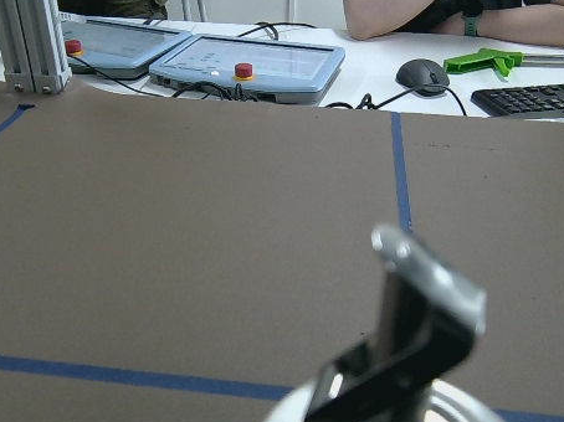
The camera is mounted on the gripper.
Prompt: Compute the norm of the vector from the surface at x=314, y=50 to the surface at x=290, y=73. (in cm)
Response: ~13.4 cm.

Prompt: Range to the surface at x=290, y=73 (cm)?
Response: ~93.5 cm.

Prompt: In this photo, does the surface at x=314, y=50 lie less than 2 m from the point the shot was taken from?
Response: Yep.

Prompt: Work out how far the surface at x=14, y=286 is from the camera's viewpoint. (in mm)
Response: ~380 mm.

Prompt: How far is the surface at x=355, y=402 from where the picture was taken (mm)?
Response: ~106 mm.

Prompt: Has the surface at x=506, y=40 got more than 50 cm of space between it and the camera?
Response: Yep.

